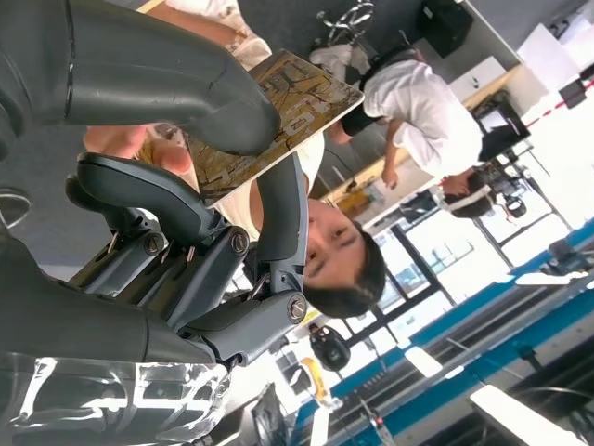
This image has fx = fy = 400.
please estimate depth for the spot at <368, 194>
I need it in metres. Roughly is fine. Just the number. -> 2.9
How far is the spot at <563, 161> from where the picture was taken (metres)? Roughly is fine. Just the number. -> 4.9
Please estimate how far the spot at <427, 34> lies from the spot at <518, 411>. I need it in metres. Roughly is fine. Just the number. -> 2.4
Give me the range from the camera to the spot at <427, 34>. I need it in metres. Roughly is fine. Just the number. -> 2.7
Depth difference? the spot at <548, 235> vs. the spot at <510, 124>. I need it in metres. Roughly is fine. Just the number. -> 2.3
